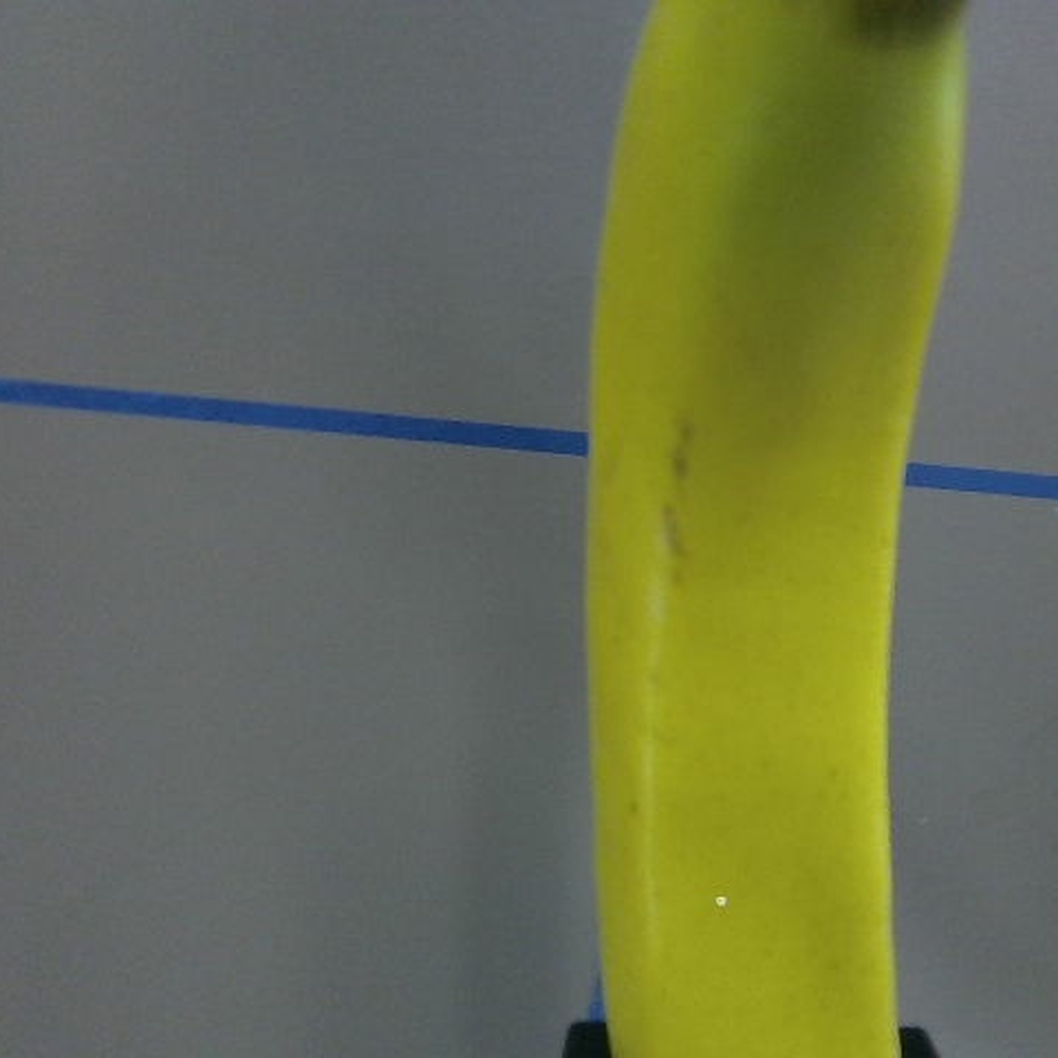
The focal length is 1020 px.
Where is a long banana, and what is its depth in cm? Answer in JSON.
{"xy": [783, 181], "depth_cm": 11.9}
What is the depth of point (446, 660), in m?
0.44
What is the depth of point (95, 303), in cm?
41.6
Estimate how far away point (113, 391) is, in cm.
42.1
